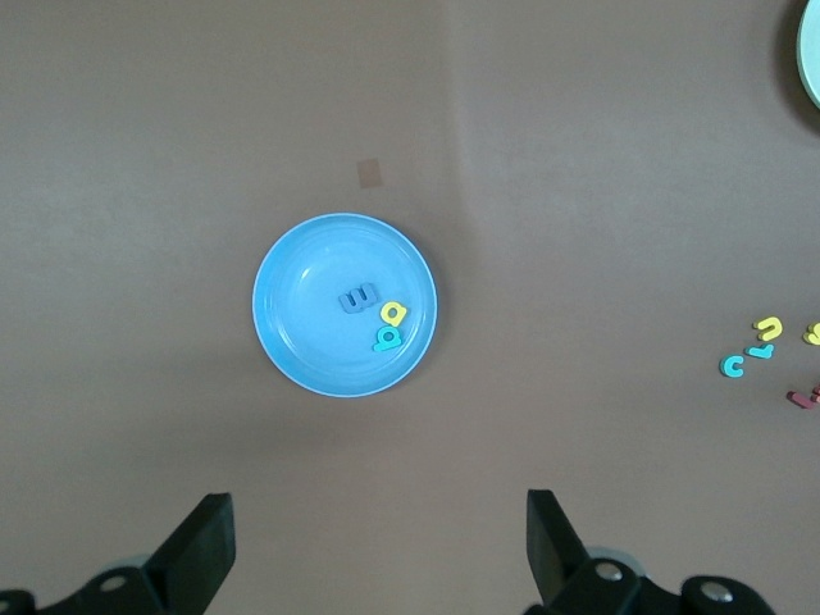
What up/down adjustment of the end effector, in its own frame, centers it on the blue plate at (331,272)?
up by 7.3 cm
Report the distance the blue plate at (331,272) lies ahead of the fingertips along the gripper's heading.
around 39.1 cm
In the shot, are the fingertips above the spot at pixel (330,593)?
yes
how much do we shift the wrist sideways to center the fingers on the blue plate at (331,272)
left by 8.2 cm
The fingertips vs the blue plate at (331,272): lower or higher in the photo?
lower
